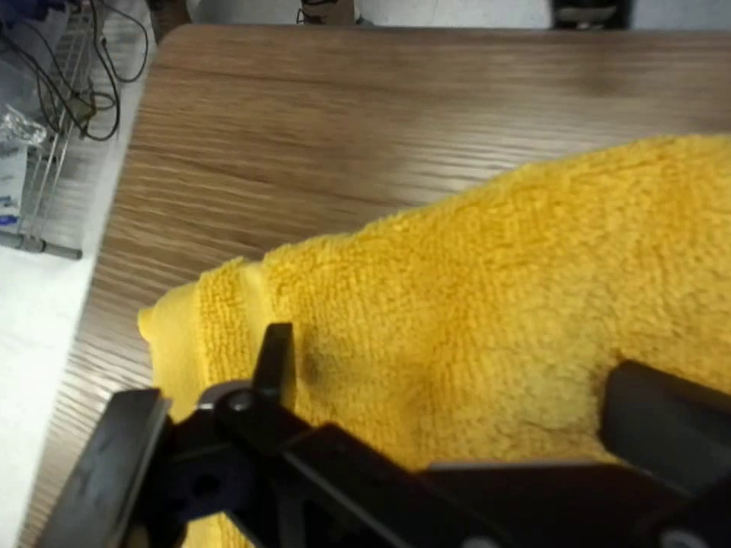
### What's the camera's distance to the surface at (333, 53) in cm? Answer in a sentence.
The distance from the camera to the surface at (333, 53) comes out to 20.1 cm.

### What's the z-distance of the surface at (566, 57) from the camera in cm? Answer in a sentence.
From the viewpoint of this photo, the surface at (566, 57) is 16.7 cm away.

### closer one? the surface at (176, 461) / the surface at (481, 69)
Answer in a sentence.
For the surface at (176, 461) versus the surface at (481, 69), closer to the camera is the surface at (176, 461).

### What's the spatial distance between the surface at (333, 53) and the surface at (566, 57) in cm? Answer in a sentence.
The surface at (566, 57) lies at a distance from the surface at (333, 53) of about 8.1 cm.

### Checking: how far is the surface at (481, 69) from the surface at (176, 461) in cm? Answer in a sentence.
The straight-line distance between the surface at (481, 69) and the surface at (176, 461) is 14.4 cm.

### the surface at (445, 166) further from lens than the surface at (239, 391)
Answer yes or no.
Yes

